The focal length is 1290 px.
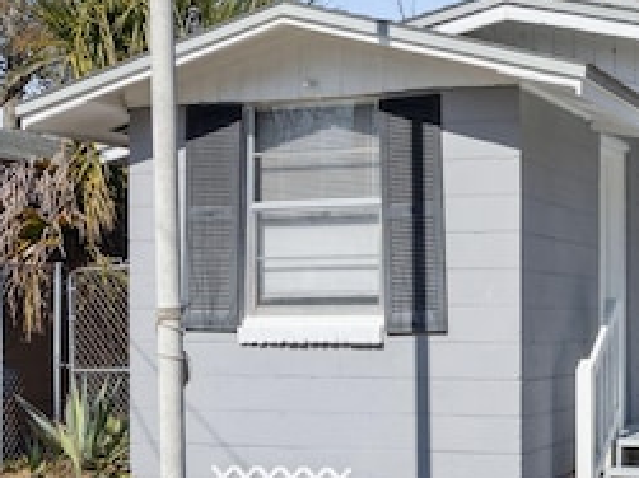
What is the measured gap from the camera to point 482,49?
740 cm

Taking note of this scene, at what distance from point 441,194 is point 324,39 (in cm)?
119

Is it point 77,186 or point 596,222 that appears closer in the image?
point 596,222

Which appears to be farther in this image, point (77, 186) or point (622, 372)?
point (77, 186)

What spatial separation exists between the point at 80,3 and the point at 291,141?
13.1 feet

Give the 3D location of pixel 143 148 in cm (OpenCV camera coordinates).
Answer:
(-113, -58, 877)

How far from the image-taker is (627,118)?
8167 millimetres

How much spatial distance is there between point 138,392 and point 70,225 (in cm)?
343

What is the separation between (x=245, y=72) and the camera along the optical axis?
8388mm

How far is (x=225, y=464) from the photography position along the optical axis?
8.41 meters

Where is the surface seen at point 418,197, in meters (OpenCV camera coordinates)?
(0.60, -0.25, 7.85)

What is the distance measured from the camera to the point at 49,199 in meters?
11.6

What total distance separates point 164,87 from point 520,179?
247 cm

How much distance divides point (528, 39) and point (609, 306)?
2030 millimetres

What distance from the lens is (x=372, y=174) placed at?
26.6ft

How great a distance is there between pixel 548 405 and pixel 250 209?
2.25m

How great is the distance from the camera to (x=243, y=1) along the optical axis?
12212 mm

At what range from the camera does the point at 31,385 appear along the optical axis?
12.9m

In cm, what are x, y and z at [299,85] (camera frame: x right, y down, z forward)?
(-12, -96, 822)

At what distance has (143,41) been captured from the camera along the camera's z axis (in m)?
11.6

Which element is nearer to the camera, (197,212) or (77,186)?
(197,212)
